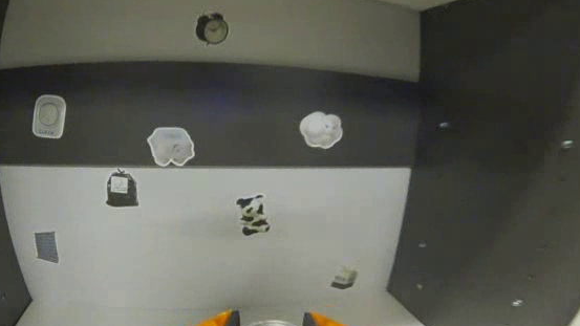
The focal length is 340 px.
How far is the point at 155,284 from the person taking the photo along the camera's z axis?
339mm

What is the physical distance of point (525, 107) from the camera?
0.749 feet

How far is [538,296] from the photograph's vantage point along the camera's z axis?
0.193 metres

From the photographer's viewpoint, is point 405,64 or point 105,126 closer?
point 105,126

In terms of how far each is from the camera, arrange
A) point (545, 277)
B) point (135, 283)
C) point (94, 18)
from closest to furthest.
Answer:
point (545, 277), point (94, 18), point (135, 283)

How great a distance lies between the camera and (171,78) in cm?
30.1

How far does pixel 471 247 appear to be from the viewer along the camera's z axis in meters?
0.285

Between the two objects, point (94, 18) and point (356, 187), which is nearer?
point (94, 18)

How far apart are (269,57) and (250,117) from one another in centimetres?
7.3

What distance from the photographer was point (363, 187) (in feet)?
1.250

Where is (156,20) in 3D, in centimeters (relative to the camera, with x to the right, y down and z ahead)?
(-12.9, -16.1, 28.5)

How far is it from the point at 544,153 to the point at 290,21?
10.96 inches

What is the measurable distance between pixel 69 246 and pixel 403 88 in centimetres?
43.4

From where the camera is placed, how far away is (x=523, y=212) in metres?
0.228

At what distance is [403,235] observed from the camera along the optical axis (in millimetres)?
403

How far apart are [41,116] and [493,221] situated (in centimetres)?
45.1

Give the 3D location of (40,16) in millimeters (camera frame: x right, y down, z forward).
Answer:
(-256, -177, 244)

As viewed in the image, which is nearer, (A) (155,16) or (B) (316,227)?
(A) (155,16)

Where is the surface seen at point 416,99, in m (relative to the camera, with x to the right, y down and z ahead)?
(0.154, -0.088, 0.379)

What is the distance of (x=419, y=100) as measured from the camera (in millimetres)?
380

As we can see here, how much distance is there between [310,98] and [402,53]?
5.24 inches

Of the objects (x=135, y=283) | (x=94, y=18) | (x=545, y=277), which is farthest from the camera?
(x=135, y=283)

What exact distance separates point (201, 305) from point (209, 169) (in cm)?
19.0
